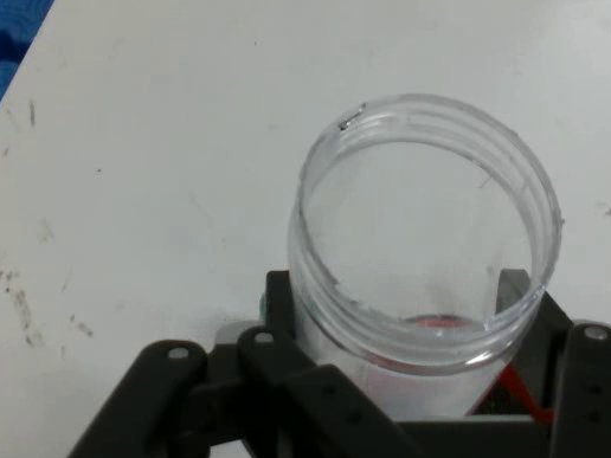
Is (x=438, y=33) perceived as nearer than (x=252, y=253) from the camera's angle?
No

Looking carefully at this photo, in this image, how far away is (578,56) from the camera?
28.17 inches

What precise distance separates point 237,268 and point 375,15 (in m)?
0.322

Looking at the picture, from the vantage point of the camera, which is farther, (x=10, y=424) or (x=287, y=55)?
(x=287, y=55)

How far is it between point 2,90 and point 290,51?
0.291m

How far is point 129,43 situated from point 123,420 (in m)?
0.631

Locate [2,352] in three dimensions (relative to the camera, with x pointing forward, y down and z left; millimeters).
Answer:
(526, 91, 223)

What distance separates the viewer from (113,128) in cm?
64.1

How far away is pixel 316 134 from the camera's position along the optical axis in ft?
2.131

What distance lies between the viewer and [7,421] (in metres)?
0.500

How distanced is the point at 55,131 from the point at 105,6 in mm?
164

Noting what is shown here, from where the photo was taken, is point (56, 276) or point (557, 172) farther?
point (557, 172)

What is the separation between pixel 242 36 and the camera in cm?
70.9

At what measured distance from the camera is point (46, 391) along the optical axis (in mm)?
512

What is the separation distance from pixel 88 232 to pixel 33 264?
0.049 m

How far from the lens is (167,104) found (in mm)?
658

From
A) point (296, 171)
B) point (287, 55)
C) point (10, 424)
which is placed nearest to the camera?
point (10, 424)

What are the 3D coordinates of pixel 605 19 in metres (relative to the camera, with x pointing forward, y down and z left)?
(0.744, -0.214, -0.305)

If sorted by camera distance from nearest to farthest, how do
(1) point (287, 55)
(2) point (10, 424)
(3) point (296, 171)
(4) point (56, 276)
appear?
(2) point (10, 424), (4) point (56, 276), (3) point (296, 171), (1) point (287, 55)

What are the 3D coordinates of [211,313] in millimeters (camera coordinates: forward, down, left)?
(551, 65, 73)

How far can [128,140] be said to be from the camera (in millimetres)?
634

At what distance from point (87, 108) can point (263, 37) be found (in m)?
0.186

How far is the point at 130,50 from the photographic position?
0.691 meters
